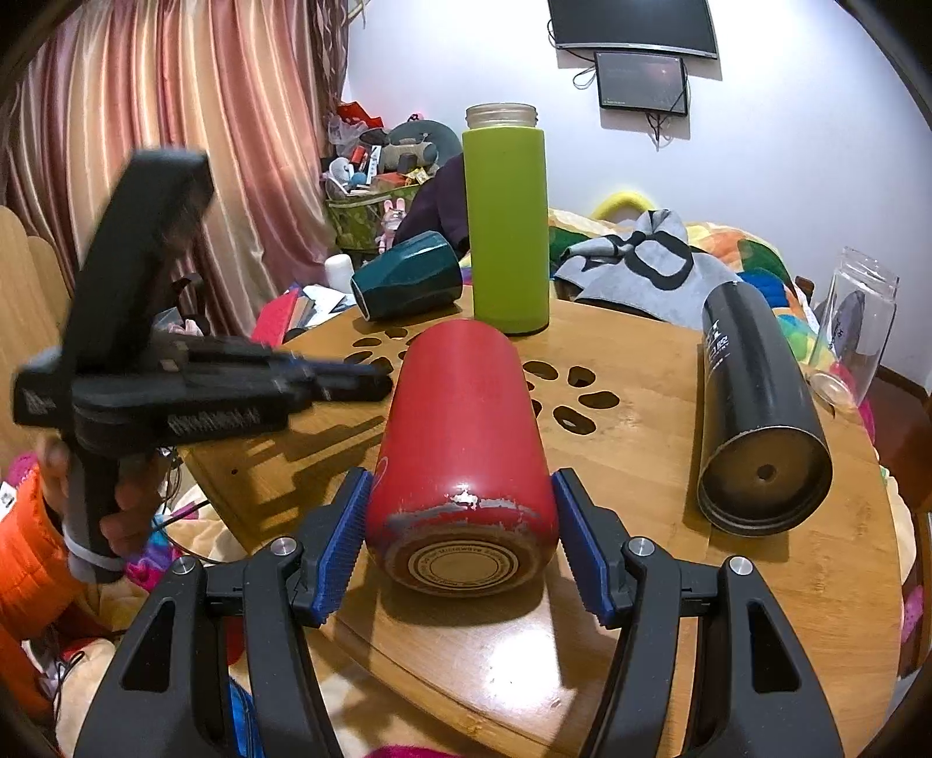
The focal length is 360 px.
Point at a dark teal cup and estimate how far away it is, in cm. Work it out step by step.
Location: (408, 280)
Edge pixels: (352, 291), (458, 264)
Apparent size = √((458 - 352)² + (291 - 264)²) = 109 px
Real size ≈ 9.6 cm
Distance = focal length × real size / apparent size = 360 × 9.6 / 109 = 31.7 cm
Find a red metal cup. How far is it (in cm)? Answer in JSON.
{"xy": [461, 444], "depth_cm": 10.1}
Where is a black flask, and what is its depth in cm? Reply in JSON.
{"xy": [758, 397], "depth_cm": 10.9}
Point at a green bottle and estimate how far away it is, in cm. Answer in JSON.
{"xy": [507, 222], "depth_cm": 23.9}
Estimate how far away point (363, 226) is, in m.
1.730
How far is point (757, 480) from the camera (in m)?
0.109
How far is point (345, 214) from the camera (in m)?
1.739
